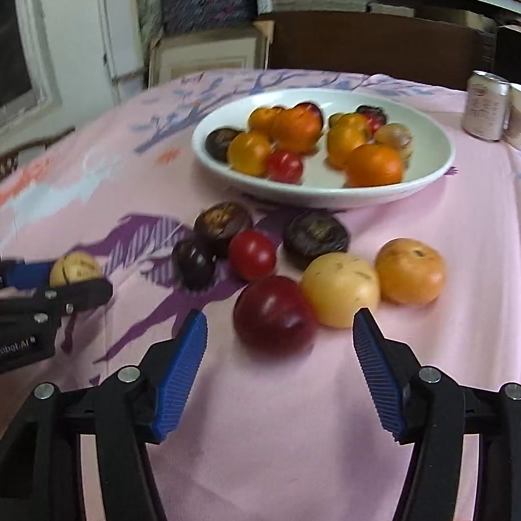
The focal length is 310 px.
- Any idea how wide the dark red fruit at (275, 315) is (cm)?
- about 3.6 centimetres
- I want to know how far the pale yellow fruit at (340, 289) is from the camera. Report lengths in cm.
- about 14.6 centimetres
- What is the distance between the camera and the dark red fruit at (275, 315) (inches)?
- about 5.1 inches
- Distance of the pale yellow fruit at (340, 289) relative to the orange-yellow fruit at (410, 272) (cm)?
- about 4.1 centimetres
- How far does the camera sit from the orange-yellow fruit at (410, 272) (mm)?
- about 152 millimetres
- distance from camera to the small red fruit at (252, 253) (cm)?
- about 17.4 centimetres
